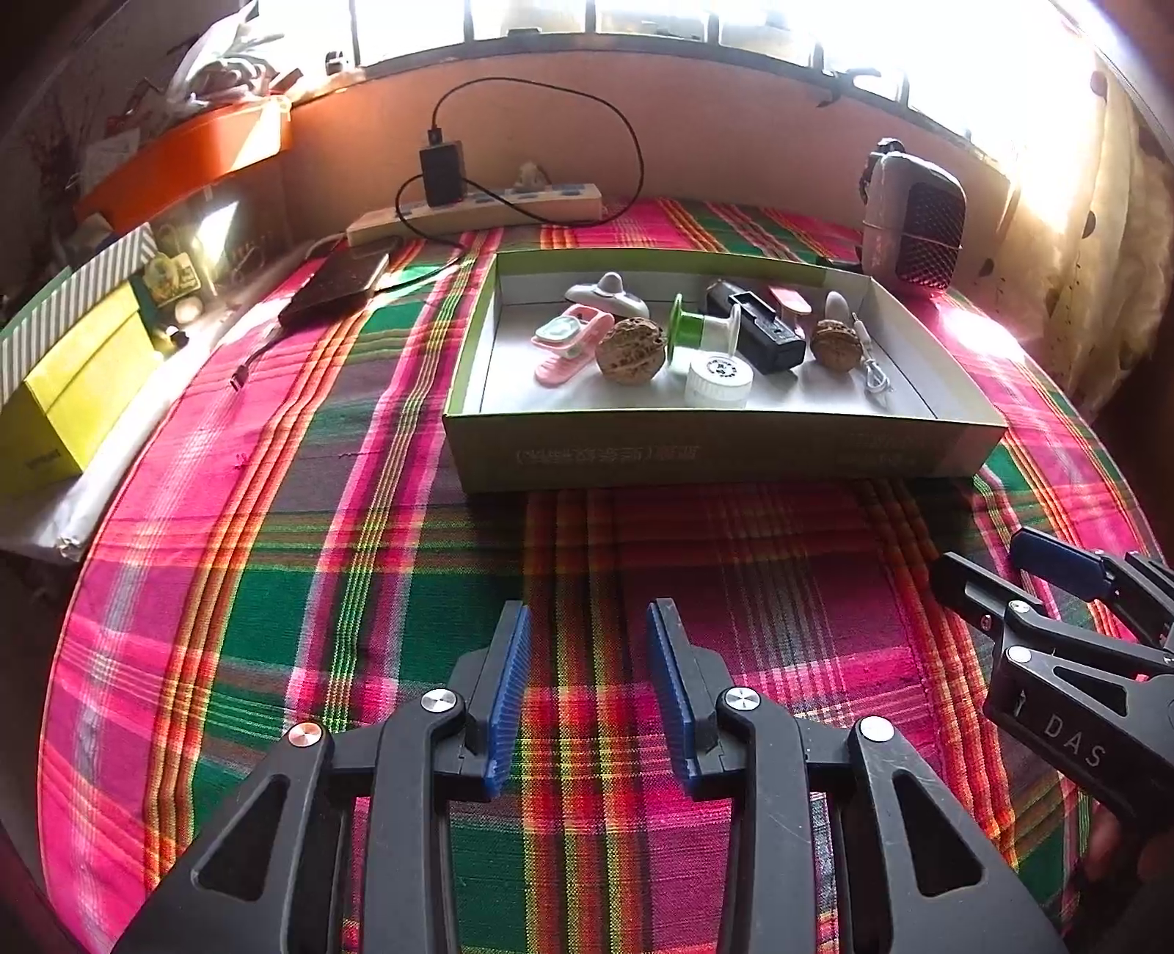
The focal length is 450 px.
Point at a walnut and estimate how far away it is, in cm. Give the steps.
Location: (629, 356)
Opposite edges: (596, 351), (665, 351)
Apparent size = 665 - 596 = 69 px
Physical size ≈ 2.9 cm
Depth = focal length * physical size / apparent size = 450 * 2.9 / 69 = 18.9 cm
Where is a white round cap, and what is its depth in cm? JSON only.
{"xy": [719, 379], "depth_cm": 16.8}
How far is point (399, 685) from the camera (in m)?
0.114
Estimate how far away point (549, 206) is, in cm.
35.7
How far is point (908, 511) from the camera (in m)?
0.152
